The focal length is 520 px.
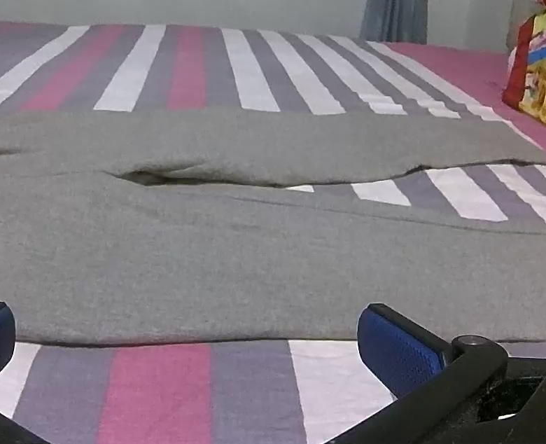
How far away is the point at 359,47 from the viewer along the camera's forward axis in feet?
4.100

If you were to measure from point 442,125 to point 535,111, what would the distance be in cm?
30.8

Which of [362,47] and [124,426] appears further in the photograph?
[362,47]

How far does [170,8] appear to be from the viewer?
6.299 ft

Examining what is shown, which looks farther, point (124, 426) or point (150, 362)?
point (150, 362)

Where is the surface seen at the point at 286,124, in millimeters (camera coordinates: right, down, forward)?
(19, -124, 661)

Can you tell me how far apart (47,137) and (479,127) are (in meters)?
0.608

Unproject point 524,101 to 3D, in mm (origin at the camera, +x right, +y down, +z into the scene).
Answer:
(503, -223, 926)

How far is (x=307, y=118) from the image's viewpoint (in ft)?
2.248

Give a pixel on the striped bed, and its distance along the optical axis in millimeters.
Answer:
[159, 390], 260 millimeters

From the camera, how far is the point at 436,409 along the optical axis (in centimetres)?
7.8

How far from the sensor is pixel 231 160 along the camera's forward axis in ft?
1.745

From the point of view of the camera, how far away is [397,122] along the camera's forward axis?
0.715 meters

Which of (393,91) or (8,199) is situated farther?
(393,91)

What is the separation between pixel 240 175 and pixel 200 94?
0.298 metres

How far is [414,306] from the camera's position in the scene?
0.351m

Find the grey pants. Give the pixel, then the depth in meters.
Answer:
[188, 229], 0.396 meters

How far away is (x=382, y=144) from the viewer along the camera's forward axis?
0.629 m

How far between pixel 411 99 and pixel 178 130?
16.81 inches
